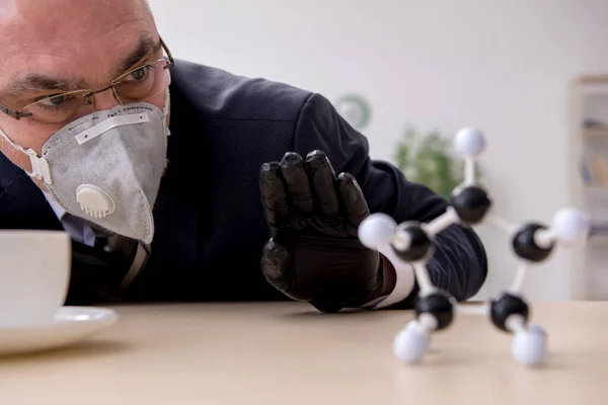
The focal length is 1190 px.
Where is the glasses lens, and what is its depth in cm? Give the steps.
Pixel: (58, 107)
Edges: (23, 111), (85, 101)
Size in the image = sqrt((85 - 23)^2 + (111 - 101)^2) = 63 px
Actual size ≈ 5.9 cm
Distance from the camera = focal length * actual size / size in the image = 1190 * 5.9 / 63 = 111.4 cm
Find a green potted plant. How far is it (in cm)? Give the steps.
Pixel: (430, 161)
Edges: (401, 138), (459, 184)
Size in the image = sqrt((459 - 401)^2 + (184 - 138)^2) = 74 px
Actual size ≈ 23.0 cm
Distance from the camera = focal length * actual size / size in the image = 1190 * 23.0 / 74 = 369.9 cm
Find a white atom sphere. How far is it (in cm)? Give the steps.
Pixel: (410, 343)
Edges: (401, 360), (420, 327)
Size in the image = sqrt((420 - 401)^2 + (360 - 327)^2) = 38 px
Actual size ≈ 2.3 cm
Distance from the camera = focal length * actual size / size in the image = 1190 * 2.3 / 38 = 72.0 cm
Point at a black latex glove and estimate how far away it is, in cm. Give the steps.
Pixel: (316, 234)
Edges: (288, 153), (343, 307)
Size in the image = sqrt((343 - 288)^2 + (307 - 153)^2) = 164 px
Actual size ≈ 13.2 cm
Distance from the camera = focal length * actual size / size in the image = 1190 * 13.2 / 164 = 95.8 cm
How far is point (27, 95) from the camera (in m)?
1.12
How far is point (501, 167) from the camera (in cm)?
382.6
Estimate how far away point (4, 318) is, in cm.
77.8
